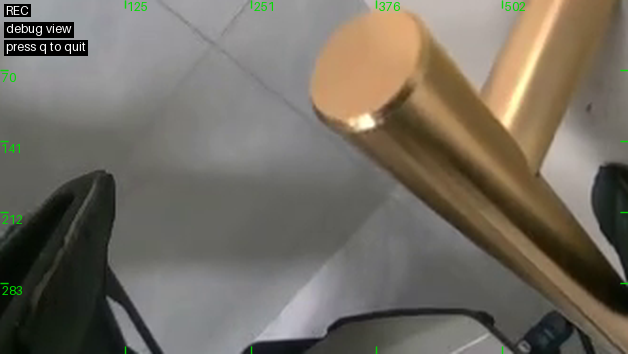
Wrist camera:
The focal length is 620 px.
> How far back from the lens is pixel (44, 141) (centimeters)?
around 65.1 centimeters
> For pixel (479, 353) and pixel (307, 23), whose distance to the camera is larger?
pixel (307, 23)
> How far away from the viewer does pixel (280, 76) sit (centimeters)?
around 71.6 centimeters
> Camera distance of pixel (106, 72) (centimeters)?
around 63.5 centimeters
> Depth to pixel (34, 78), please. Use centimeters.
around 61.0 centimeters
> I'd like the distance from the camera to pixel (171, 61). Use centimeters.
around 65.2 centimeters
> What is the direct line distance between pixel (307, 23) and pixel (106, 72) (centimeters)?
around 21.9 centimeters
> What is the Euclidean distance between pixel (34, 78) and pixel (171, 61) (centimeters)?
around 13.4 centimeters
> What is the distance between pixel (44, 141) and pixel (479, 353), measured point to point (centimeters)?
around 48.3 centimeters
